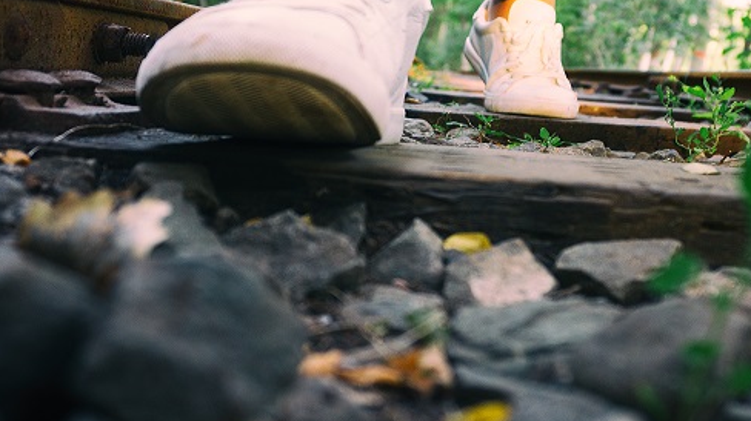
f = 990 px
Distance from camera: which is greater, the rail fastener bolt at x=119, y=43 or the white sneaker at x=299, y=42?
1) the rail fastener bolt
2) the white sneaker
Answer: 1
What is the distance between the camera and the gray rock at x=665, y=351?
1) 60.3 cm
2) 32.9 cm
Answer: 2
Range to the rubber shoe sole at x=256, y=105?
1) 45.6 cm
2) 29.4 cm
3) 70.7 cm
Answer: 1
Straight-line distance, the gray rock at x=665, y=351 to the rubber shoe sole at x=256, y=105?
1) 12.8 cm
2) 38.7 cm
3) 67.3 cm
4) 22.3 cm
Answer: 4
